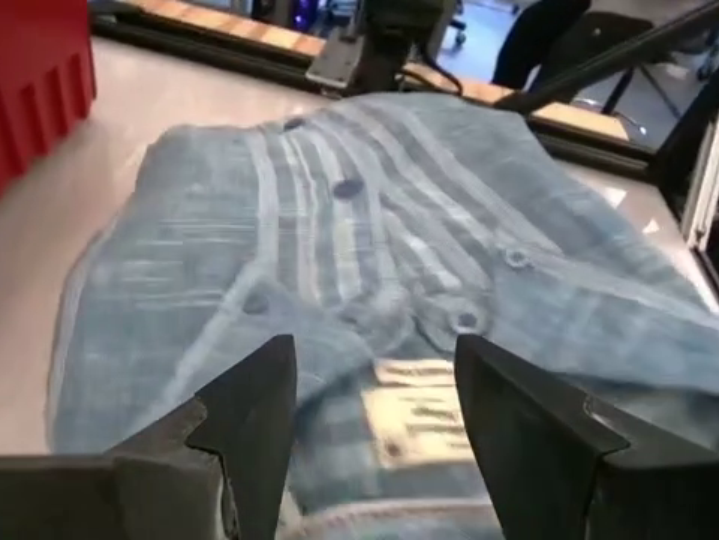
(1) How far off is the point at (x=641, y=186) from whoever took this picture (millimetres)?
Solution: Somewhere near 619 mm.
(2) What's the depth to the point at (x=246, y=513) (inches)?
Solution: The depth is 3 in.
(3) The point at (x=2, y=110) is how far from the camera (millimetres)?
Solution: It's about 315 mm away.
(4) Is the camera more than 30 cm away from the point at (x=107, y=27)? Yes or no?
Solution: yes
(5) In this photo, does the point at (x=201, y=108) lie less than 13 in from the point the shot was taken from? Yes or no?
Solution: no
